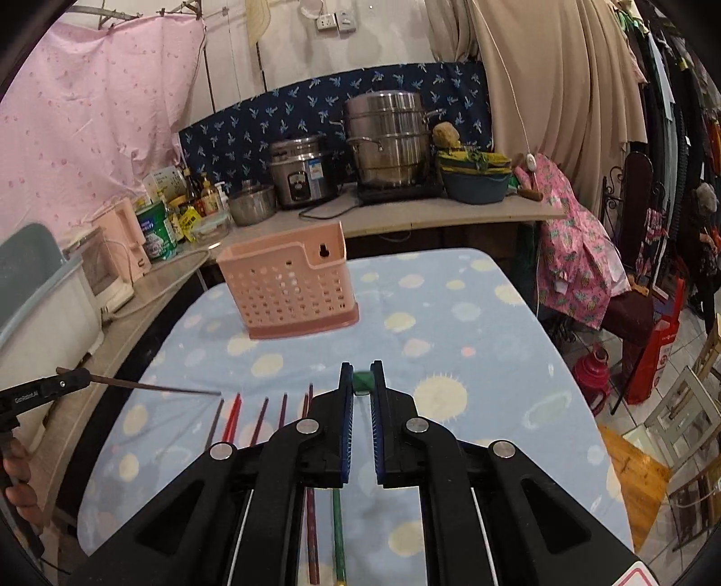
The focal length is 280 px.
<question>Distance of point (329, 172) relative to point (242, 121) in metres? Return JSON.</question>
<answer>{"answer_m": 0.540}</answer>
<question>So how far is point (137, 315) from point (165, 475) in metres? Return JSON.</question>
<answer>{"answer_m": 0.380}</answer>
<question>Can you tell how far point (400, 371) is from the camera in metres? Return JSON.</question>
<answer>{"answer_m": 0.333}</answer>
